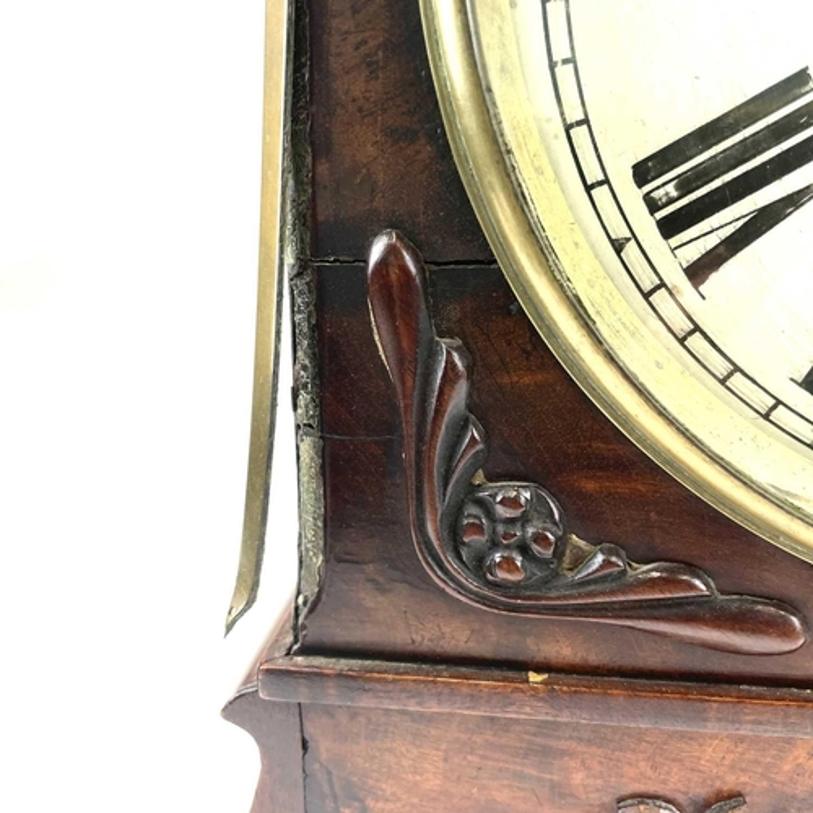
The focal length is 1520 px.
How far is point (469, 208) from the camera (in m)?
0.318
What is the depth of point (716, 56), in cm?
30.5
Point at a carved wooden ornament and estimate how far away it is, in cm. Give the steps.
Position in the image: (527, 517)
Edges: (368, 293), (774, 654)
Span in the image = √((774 - 368)² + (654 - 293)²) = 543 px
True span ≈ 12.0 cm
Distance = focal length · true span / span in the image = 1520 · 12.0 / 543 = 33.6 cm
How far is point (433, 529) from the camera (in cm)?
33.8
